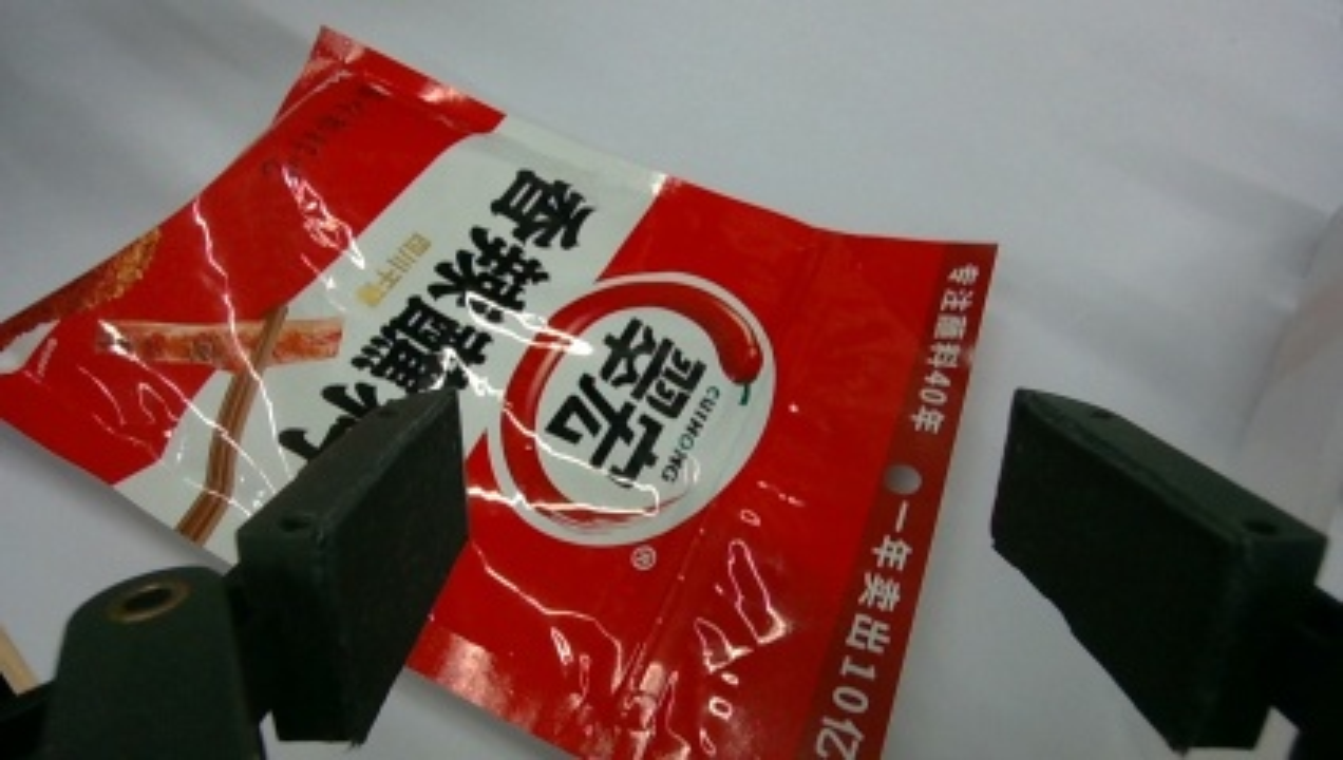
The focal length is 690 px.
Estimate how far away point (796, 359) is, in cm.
17.8
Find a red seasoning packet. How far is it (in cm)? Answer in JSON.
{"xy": [701, 356], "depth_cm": 17.9}
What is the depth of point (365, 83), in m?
0.21
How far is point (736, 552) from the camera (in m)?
0.14
